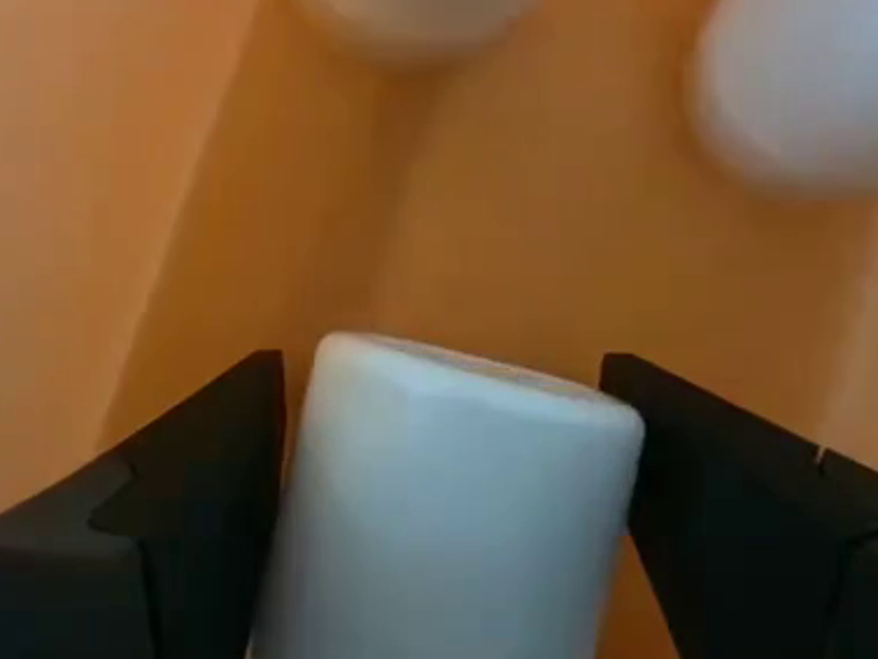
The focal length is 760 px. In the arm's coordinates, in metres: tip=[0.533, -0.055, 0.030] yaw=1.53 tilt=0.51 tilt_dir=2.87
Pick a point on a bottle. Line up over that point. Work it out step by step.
Bottle: pixel (427, 525)
Spot straight below the gripper: (446, 385)
Offset right in the picture ≈ -0.008 m
Offset up in the picture ≈ -0.013 m
Picture right, in the arm's axes = (cos(yaw), sin(yaw)) = (cos(1.53), sin(1.53)) = (0.041, 0.999)
Picture up, in the arm's axes = (-sin(yaw), cos(yaw)) = (-0.999, 0.041)
Move = offset right × picture right + offset up × picture up = -0.008 × (0.041, 0.999) + (-0.013) × (-0.999, 0.041) = (0.013, -0.009) m
New position = tip + move = (0.533, -0.055) + (0.013, -0.009) = (0.546, -0.064) m
Distance to move = √(0.013² + (-0.009)²) = 0.016 m
Lined up already (within 0.02 m)? 0.016 < 0.02, so yes
